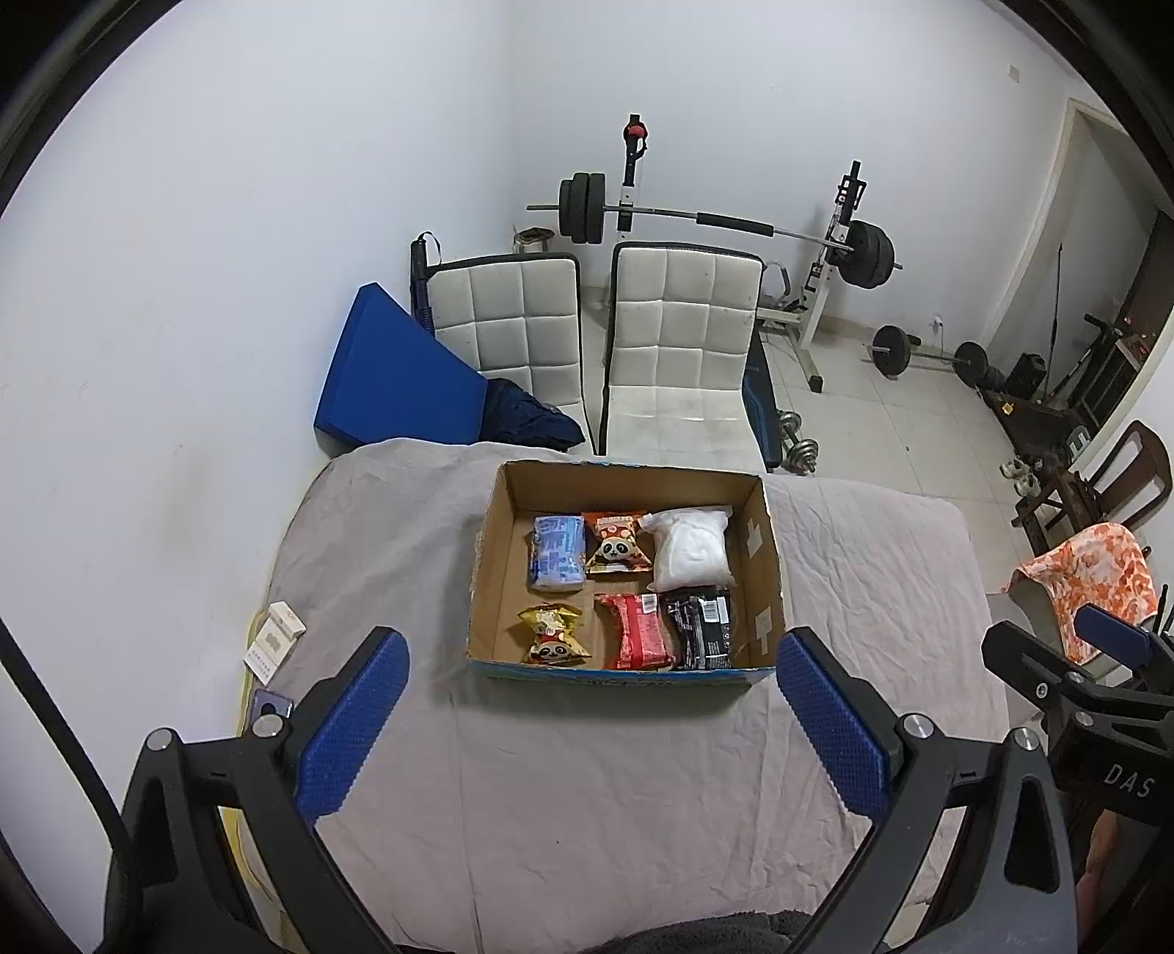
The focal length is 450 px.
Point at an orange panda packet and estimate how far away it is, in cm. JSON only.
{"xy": [615, 542], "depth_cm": 55.1}
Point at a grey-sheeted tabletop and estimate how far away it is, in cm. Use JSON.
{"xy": [588, 771], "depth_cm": 43.0}
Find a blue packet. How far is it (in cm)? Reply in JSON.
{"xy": [558, 551], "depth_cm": 54.7}
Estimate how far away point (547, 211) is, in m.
1.725
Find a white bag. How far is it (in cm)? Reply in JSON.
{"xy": [692, 551], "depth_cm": 52.9}
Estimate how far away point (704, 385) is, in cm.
123.6
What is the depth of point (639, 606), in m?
0.523
